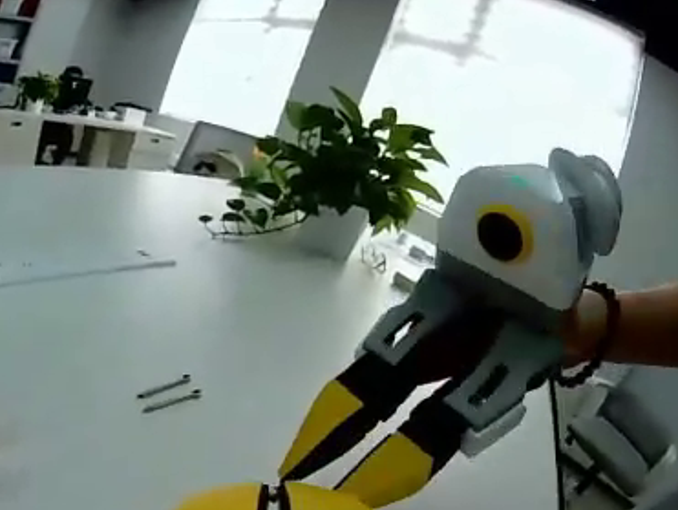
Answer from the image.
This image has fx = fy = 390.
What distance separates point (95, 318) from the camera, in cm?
30.8cm
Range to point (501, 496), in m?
0.304m
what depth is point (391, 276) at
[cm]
92.8cm
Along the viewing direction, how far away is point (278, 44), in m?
3.159m
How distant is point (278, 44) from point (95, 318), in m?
3.491m
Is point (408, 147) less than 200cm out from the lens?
yes
